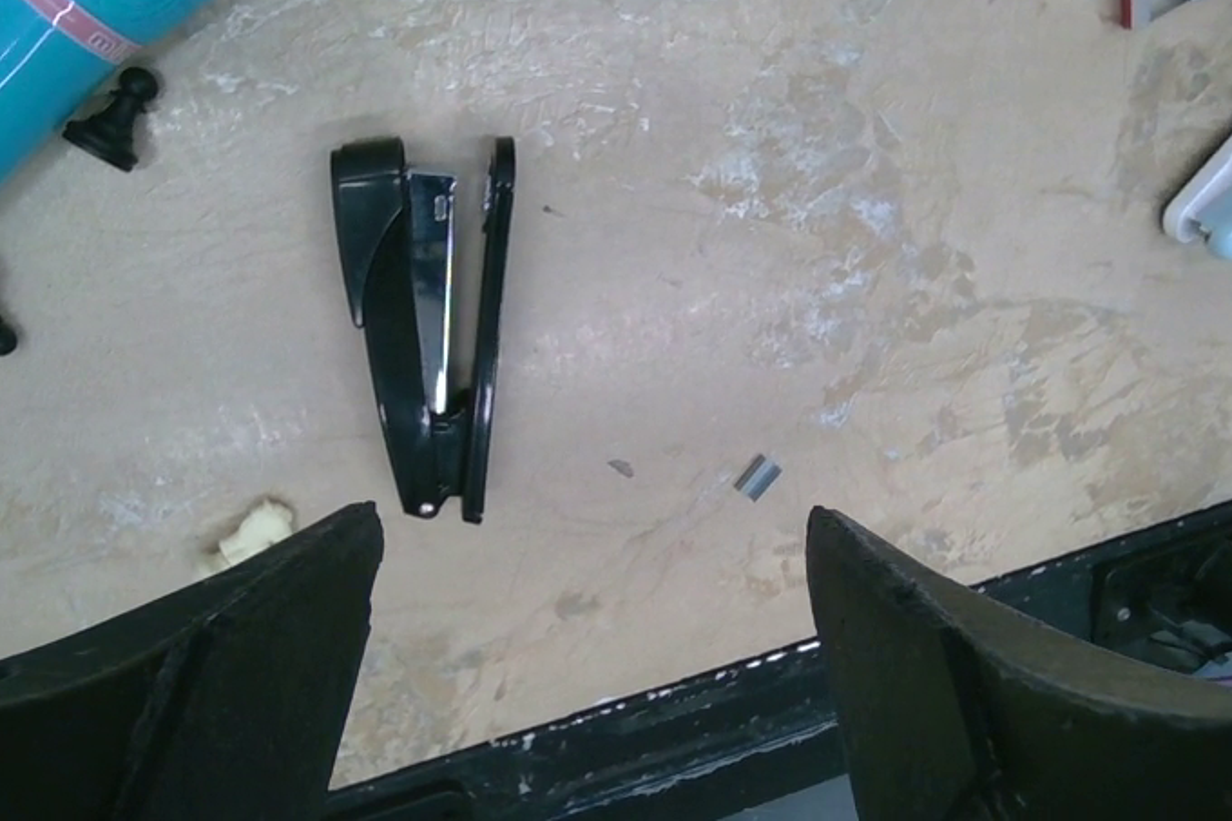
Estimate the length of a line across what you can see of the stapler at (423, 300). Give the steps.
Actual span ≈ 13.7 cm
Edge pixels: (423, 171), (423, 517)
Span in the image = 517 − 171 = 346 px
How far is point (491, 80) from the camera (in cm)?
29.0
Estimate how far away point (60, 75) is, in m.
0.22
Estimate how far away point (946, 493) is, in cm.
44.0
